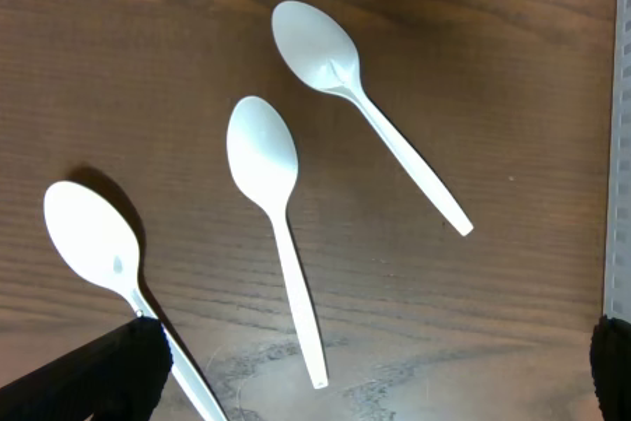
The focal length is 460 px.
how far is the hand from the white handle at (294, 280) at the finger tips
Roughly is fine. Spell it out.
seven inches
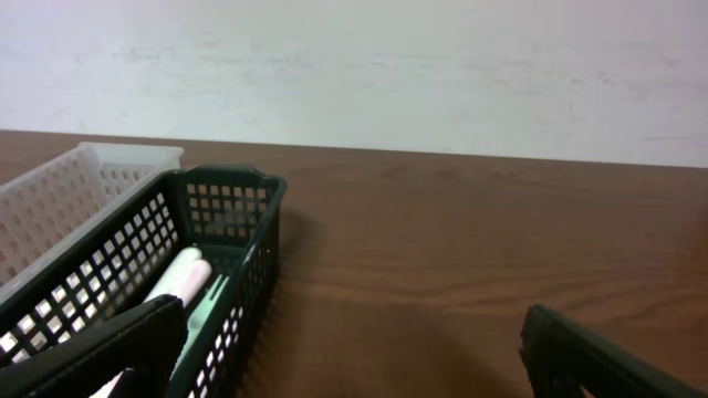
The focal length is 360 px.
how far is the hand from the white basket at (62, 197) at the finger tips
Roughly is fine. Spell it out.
fifteen inches
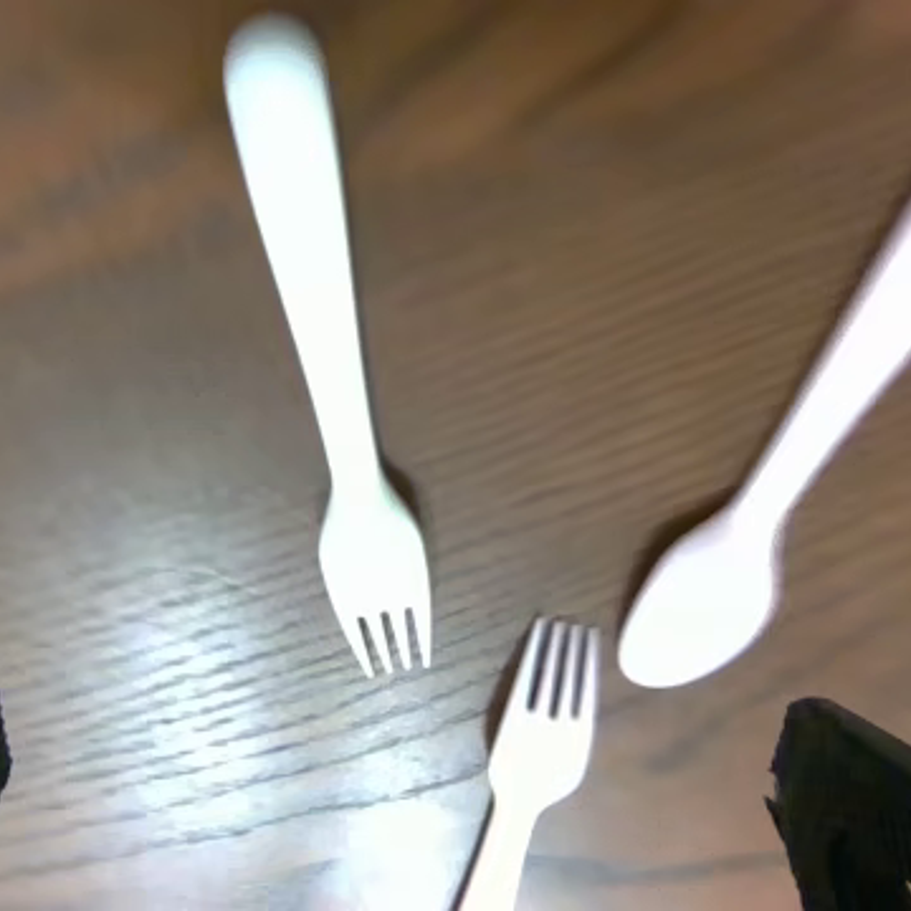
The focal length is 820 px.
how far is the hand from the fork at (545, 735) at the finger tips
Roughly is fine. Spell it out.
six inches
